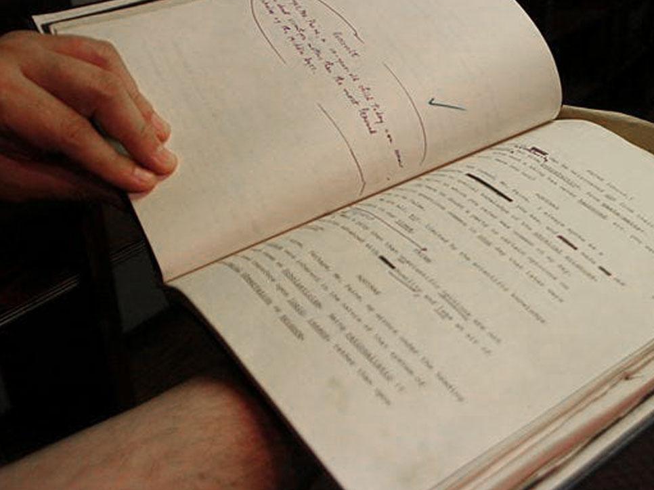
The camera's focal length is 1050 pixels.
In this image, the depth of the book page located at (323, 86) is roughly 62.3 centimeters.
